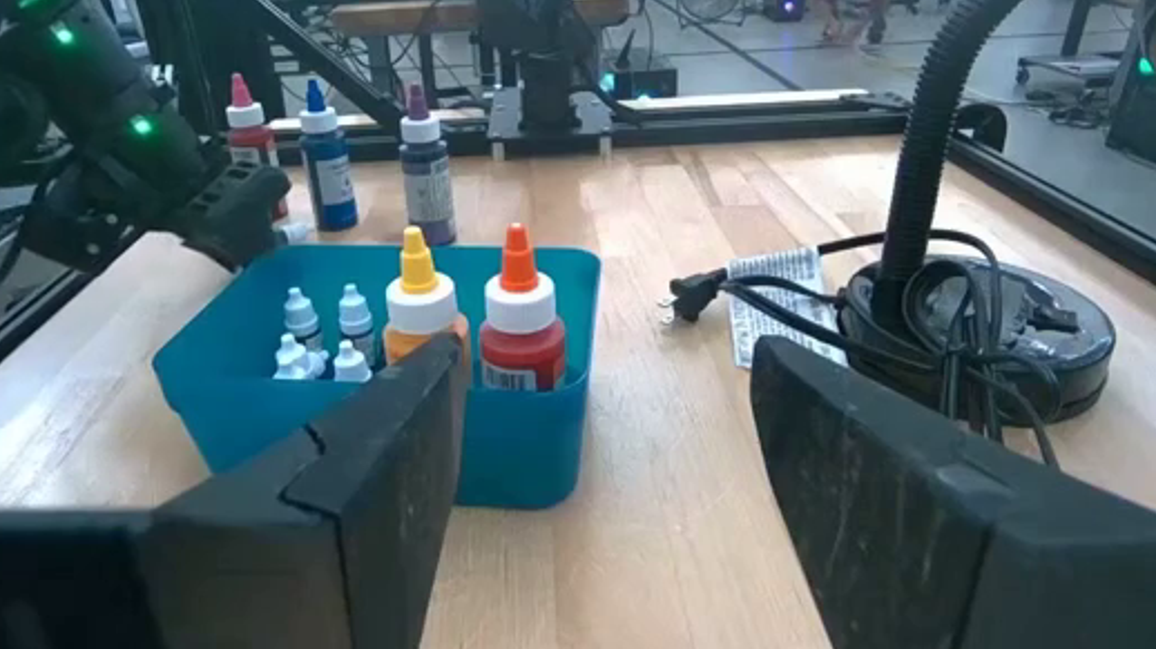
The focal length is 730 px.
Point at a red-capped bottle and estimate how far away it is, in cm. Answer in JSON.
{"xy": [521, 335], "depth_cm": 27.2}
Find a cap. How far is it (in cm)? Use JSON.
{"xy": [347, 360], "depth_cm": 35.7}
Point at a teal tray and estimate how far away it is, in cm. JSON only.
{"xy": [242, 409], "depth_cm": 28.5}
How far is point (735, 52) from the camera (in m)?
3.621
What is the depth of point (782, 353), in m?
0.097
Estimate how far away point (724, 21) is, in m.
4.080
